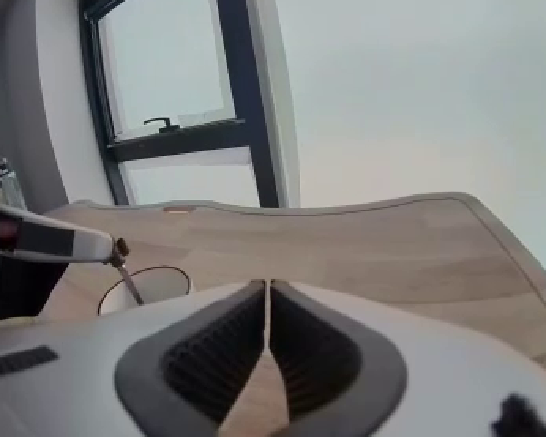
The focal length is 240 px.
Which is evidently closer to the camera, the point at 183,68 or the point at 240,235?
the point at 240,235

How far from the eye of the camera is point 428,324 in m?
0.08

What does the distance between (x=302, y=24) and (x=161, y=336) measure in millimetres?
901

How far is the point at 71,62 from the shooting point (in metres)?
0.80

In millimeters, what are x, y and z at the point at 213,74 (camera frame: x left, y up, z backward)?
(236, 558, -807)

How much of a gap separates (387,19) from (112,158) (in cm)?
140.5

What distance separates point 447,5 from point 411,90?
31.9cm

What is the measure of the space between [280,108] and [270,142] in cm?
14.5

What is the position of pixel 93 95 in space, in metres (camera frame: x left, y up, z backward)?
(0.932, 0.589, -0.934)

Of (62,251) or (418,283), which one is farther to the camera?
(418,283)

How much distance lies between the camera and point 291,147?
852mm

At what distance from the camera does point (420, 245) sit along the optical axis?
31.8cm

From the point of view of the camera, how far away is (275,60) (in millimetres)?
713

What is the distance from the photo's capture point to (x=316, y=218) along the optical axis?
452 millimetres

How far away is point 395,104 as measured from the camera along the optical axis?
67.5 centimetres

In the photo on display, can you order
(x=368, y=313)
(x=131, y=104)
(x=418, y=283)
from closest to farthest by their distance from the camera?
(x=368, y=313) < (x=418, y=283) < (x=131, y=104)

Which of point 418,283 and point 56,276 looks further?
point 418,283

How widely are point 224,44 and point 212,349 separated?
853 millimetres

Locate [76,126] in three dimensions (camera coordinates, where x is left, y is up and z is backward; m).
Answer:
(0.978, 0.405, -0.911)

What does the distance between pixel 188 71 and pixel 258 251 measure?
33.55 inches

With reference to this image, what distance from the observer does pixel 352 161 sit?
81.2cm

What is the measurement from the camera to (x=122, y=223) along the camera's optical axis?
0.59 meters

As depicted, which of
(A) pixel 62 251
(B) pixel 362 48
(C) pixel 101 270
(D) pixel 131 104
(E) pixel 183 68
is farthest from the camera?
(D) pixel 131 104
